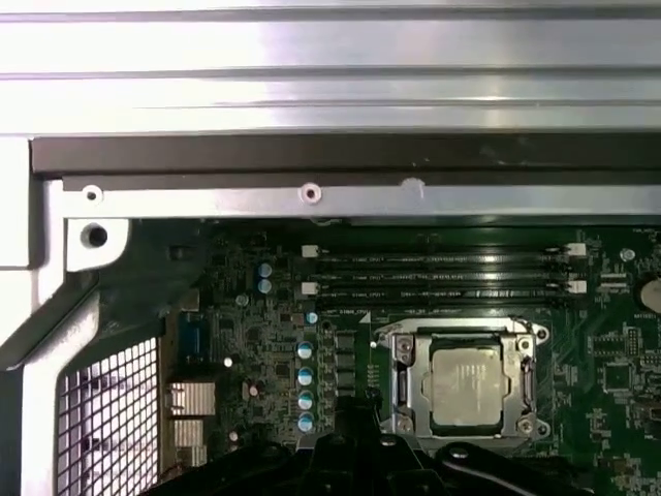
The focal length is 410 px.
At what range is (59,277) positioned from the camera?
0.094 metres

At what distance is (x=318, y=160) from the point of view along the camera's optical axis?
9.1 cm

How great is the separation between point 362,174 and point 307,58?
20.5 centimetres

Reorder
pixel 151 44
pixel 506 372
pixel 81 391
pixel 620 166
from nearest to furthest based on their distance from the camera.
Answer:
pixel 620 166
pixel 81 391
pixel 506 372
pixel 151 44

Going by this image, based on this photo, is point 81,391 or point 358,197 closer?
point 358,197

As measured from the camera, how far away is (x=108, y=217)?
0.093 meters

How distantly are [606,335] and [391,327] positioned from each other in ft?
0.422

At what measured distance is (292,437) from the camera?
0.788ft

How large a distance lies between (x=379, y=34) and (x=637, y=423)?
0.942 ft

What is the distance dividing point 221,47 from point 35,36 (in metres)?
0.121

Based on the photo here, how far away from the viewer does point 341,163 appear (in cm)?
9.1

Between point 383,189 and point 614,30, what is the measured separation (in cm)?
27.8

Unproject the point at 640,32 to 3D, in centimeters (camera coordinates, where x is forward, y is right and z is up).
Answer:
(26.5, 20.3, 14.4)

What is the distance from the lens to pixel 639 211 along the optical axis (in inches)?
3.61

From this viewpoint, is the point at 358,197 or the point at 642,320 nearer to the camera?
the point at 358,197

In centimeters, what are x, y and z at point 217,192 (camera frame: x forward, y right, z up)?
(9.3, -2.5, 1.4)

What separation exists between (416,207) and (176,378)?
178 mm

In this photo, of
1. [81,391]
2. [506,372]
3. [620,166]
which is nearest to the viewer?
[620,166]

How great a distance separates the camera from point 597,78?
0.265m

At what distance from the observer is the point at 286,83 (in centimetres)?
26.5

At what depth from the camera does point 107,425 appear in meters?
0.160

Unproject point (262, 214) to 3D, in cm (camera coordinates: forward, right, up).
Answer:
(9.3, -1.5, 0.9)

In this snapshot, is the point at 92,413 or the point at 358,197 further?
the point at 92,413
